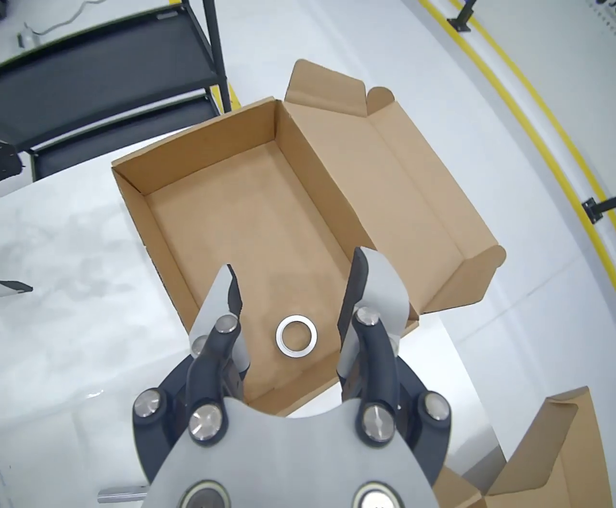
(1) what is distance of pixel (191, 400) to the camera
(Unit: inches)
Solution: About 2.5 inches.
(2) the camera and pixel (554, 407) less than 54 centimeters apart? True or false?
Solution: True.
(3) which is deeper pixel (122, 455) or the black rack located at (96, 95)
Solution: The black rack located at (96, 95).
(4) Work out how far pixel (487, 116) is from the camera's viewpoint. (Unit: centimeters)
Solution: About 111.1 centimeters.
